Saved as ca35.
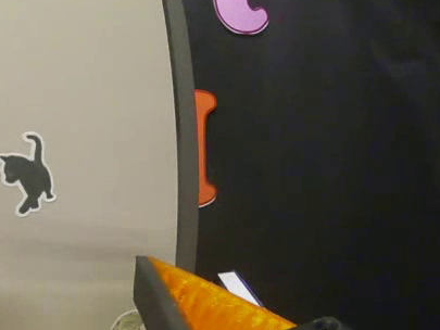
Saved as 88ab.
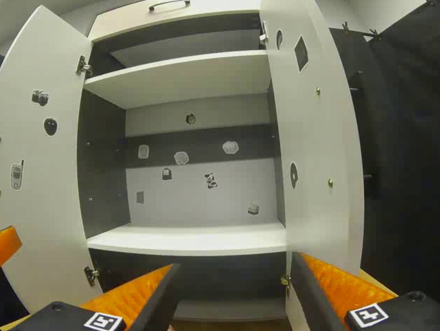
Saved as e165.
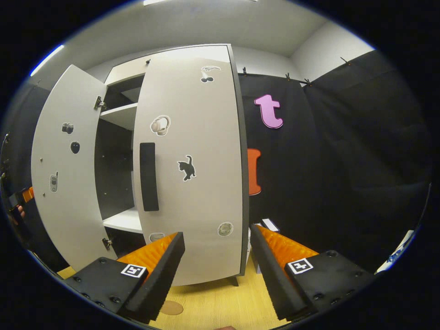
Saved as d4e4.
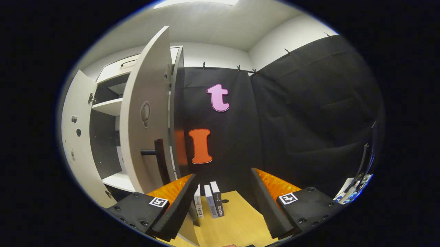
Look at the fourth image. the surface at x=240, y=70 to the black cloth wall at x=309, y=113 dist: 0.91 meters
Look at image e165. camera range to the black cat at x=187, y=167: 0.35 meters
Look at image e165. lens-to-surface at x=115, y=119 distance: 0.45 meters
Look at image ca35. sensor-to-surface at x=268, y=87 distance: 0.92 meters
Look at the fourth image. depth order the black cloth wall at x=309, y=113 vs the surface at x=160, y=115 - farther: the black cloth wall at x=309, y=113
